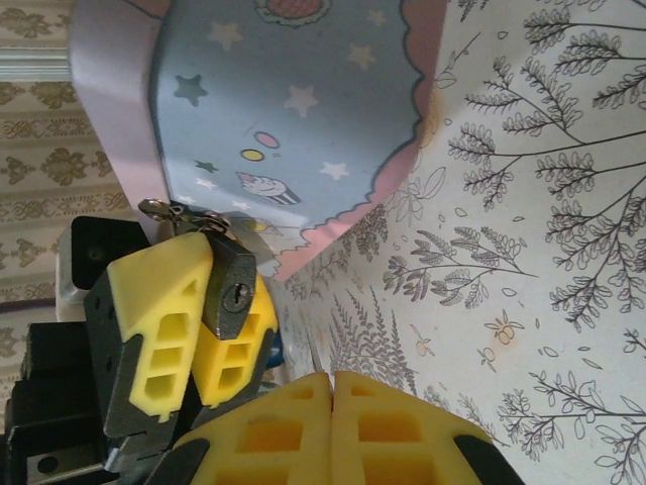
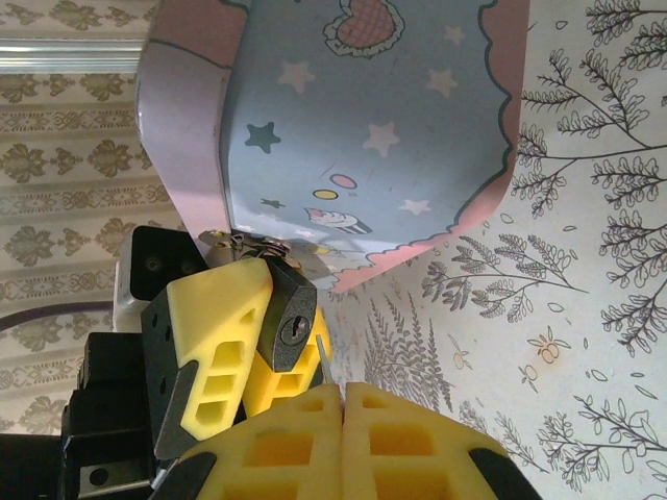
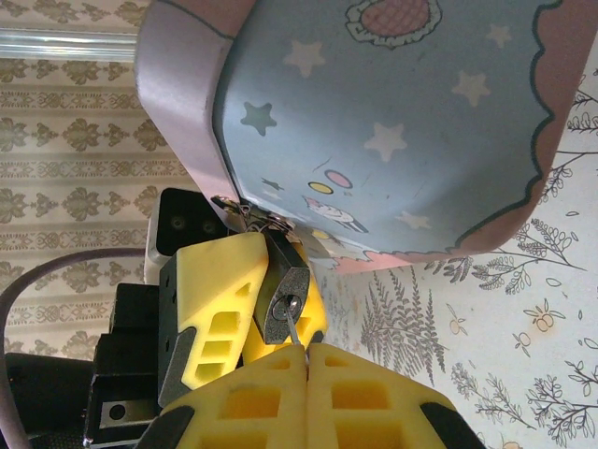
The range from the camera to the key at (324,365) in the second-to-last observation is 154 millimetres.
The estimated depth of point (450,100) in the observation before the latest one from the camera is 79 millimetres.
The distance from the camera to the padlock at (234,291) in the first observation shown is 135 millimetres.
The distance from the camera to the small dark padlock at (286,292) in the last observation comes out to 121 millimetres.
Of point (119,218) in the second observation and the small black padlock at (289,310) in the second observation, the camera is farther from point (119,218) in the second observation.
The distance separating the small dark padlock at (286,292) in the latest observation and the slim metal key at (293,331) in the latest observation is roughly 17 millimetres.
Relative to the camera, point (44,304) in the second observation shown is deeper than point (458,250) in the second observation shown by 484 millimetres.
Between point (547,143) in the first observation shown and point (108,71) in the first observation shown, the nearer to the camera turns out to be point (108,71) in the first observation shown.
